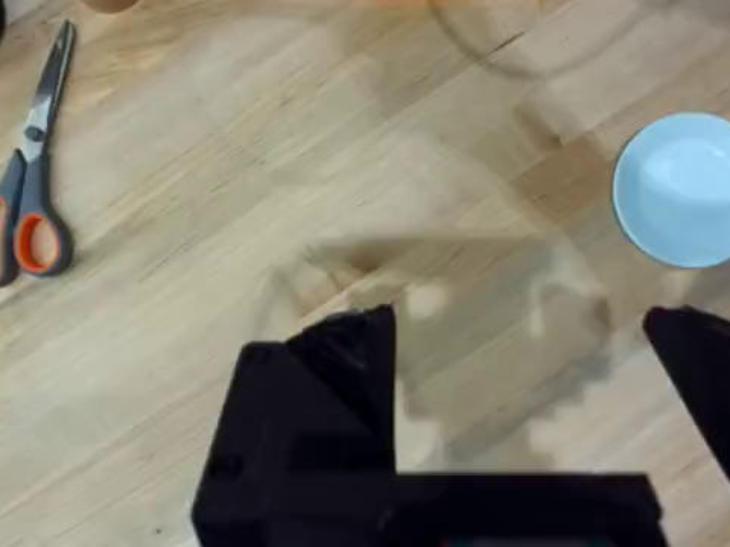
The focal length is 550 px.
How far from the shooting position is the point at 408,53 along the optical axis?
426 mm

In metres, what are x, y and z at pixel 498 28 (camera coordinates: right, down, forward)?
(0.102, -0.188, 0.421)

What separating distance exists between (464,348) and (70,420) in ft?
0.998

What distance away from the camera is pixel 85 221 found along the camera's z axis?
0.440 metres

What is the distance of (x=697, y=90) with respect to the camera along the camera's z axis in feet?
1.332

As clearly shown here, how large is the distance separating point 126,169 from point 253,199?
3.99 inches

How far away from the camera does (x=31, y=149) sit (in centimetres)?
43.8

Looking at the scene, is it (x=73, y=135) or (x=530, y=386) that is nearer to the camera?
(x=530, y=386)

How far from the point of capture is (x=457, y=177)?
41.8 cm

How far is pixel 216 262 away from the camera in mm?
430

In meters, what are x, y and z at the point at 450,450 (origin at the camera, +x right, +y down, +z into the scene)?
(0.064, 0.132, 0.408)

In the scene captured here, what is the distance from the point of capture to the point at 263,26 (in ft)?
1.431

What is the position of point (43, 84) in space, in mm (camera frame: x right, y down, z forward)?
(-246, -145, 441)

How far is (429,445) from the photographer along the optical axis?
410mm

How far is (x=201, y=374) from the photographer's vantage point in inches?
16.80

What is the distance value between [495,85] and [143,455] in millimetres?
387

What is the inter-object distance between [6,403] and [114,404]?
84 mm

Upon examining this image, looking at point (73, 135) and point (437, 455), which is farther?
point (73, 135)

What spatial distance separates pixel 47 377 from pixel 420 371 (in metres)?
0.285

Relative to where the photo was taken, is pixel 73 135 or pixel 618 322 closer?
pixel 618 322

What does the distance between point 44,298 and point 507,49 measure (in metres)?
0.403
